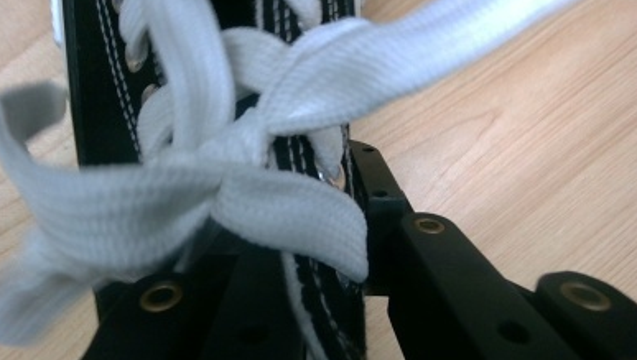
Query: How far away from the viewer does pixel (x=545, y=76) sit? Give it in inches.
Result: Depth: 5.9in.
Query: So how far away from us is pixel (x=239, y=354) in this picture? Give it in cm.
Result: It's 4.8cm away.
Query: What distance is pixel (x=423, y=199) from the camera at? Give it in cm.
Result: Somewhere near 14.1cm.
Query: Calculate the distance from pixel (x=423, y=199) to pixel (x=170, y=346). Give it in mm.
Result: About 112mm, straight-line.
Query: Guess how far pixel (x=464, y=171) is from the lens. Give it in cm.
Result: Around 14.4cm.
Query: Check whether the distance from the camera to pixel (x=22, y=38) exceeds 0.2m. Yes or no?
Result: No
